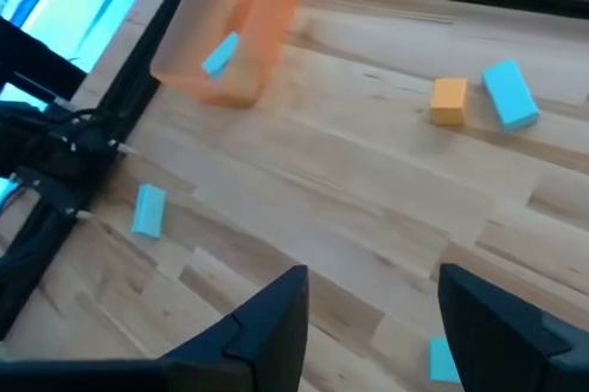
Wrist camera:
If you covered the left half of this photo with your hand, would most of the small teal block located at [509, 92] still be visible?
Yes.
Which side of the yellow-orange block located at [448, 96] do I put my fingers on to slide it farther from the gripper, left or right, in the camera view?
Left.
